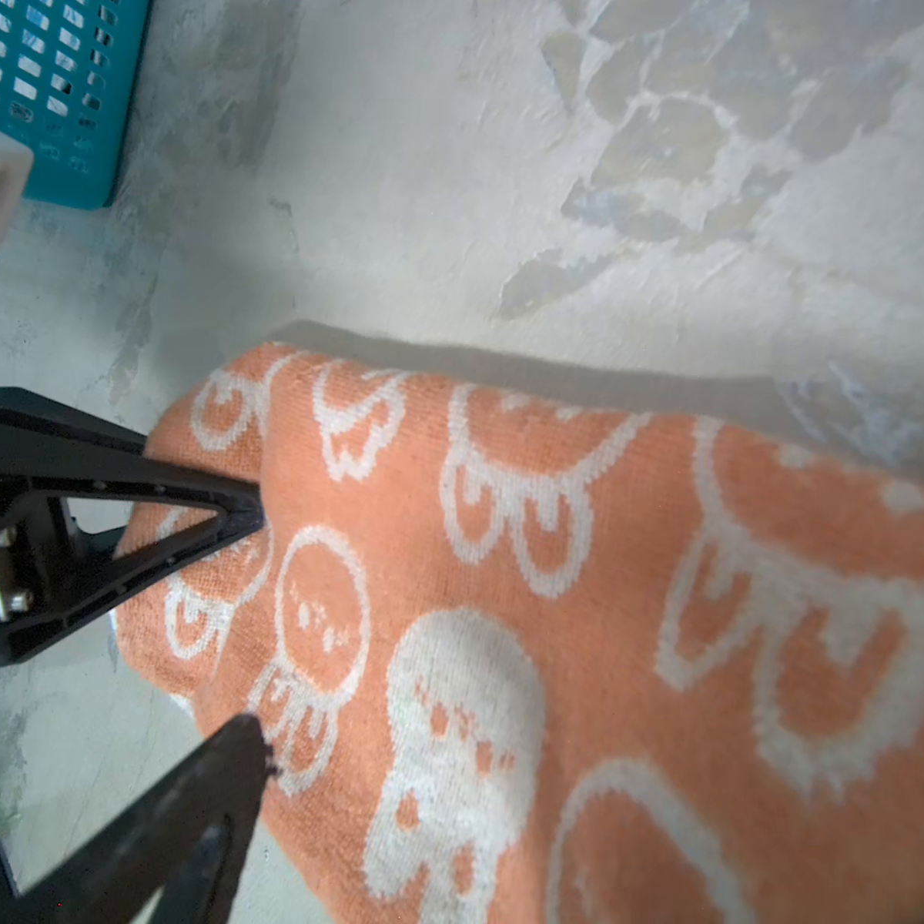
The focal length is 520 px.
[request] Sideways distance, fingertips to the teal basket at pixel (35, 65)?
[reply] About 0.239 metres to the left, I think.
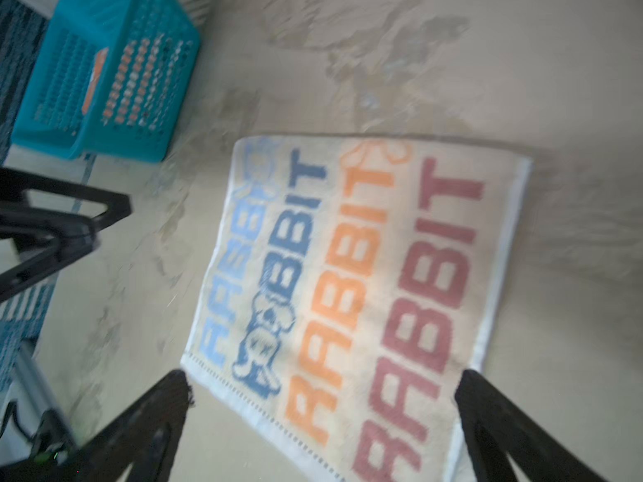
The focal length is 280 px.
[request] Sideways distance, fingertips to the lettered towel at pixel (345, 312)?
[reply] About 0.020 metres to the right, I think.
